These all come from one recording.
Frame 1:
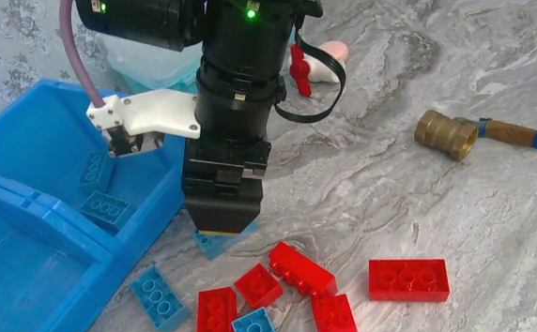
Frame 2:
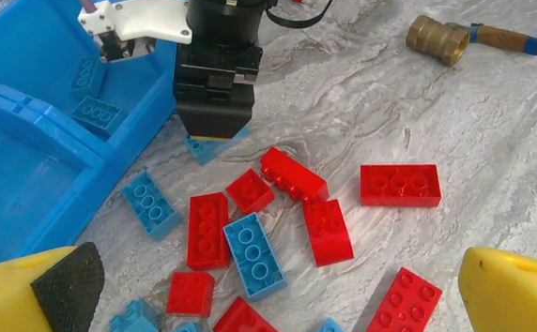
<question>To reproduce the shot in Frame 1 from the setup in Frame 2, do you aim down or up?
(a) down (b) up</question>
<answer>(b) up</answer>
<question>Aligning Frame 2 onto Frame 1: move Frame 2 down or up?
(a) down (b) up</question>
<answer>(a) down</answer>
